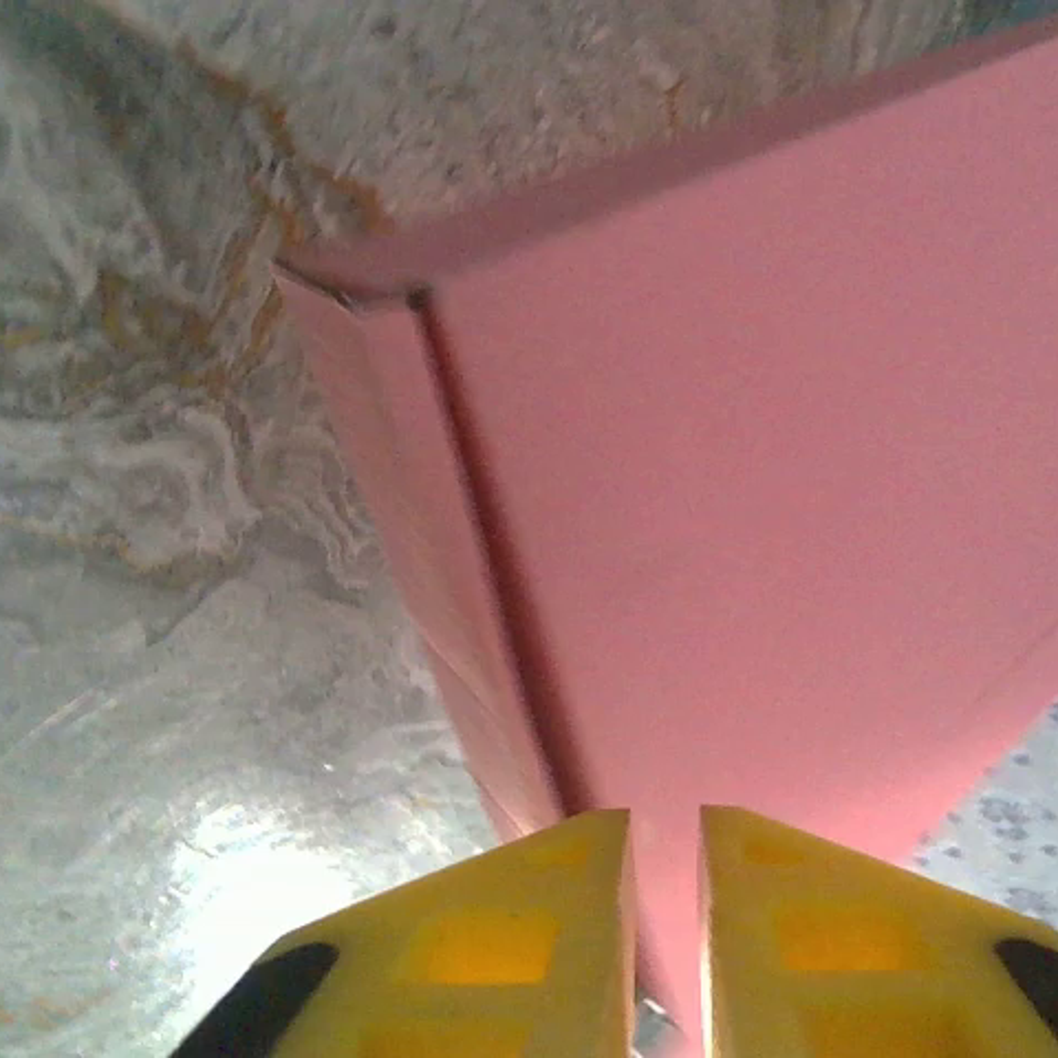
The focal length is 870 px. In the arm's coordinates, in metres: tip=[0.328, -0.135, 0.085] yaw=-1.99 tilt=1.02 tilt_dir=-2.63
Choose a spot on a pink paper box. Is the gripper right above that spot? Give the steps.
Pink paper box: pixel (891, 285)
Spot straight below the gripper: (235, 510)
Gap right in the picture ≈ 0.086 m
Gap up in the picture ≈ 0.008 m
Picture right, in the arm's axes = (cos(yaw), sin(yaw)) = (cos(-1.99), sin(-1.99)) = (-0.407, -0.913)
Picture up, in the arm's axes = (-sin(yaw), cos(yaw)) = (0.913, -0.407)
Move = gap right × picture right + gap up × picture up = 0.086 × (-0.407, -0.913) + 0.008 × (0.913, -0.407) = (-0.028, -0.082) m
New position = tip + move = (0.328, -0.135) + (-0.028, -0.082) = (0.300, -0.217) m
Distance to move = √((-0.028)² + (-0.082)²) = 0.087 m
Lined up (within 0.02 m)? 0.087 ≥ 0.02, so no
